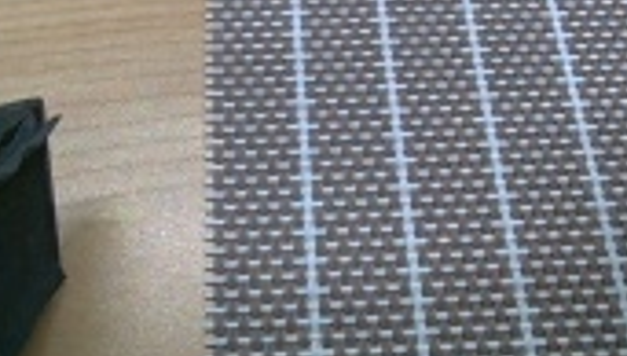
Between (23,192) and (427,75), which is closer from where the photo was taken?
(23,192)

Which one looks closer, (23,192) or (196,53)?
(23,192)

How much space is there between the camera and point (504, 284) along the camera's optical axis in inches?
3.96

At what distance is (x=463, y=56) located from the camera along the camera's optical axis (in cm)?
11.3

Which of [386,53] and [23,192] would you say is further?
[386,53]

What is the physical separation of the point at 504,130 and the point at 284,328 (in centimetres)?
4.0

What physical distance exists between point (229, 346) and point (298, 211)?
0.75 inches

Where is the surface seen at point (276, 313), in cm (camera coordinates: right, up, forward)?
(-0.4, -1.6, 9.9)

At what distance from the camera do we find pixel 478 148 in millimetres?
108

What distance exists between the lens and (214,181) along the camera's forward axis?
0.106m

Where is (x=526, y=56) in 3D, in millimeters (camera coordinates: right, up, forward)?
(31, 18, 114)

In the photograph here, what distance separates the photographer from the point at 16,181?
79mm

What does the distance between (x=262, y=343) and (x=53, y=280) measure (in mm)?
26

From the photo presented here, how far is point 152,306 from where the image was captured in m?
0.099

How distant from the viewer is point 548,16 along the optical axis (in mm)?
116

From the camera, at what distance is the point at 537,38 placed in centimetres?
11.5

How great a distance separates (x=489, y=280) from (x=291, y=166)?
0.029 metres

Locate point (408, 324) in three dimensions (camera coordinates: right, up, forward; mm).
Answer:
(12, -18, 99)

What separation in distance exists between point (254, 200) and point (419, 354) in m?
0.028

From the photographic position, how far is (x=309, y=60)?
0.113 meters

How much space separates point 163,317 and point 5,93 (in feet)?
0.131
